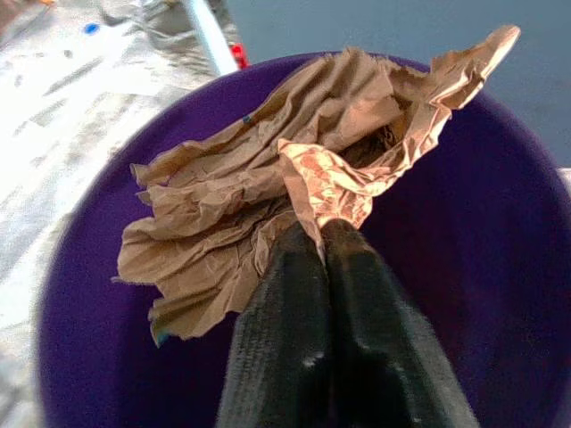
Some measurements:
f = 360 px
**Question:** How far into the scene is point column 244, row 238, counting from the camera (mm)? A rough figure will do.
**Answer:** 125

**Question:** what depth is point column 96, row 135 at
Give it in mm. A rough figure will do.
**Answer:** 1319

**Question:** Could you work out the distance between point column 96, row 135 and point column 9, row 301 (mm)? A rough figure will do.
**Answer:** 613

